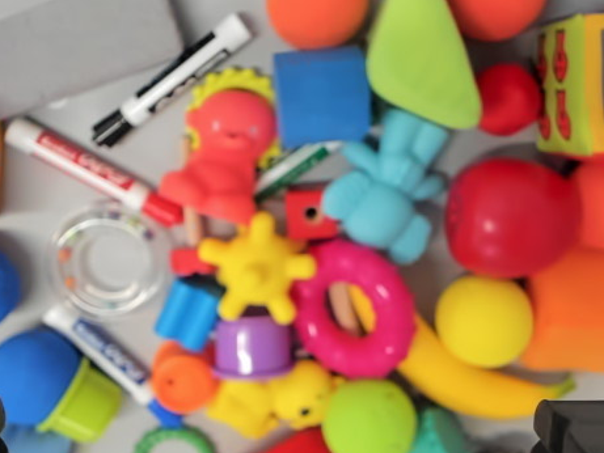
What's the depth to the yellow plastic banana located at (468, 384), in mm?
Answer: Looks like 450 millimeters.
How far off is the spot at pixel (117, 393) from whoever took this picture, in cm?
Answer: 46.9 centimeters from the camera.
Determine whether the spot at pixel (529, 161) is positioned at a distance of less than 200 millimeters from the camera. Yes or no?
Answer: no
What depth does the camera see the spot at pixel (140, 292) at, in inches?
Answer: 18.0 inches from the camera.
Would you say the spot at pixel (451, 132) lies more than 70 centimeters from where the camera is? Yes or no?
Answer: no
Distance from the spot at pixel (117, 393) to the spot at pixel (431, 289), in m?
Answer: About 0.235 meters.
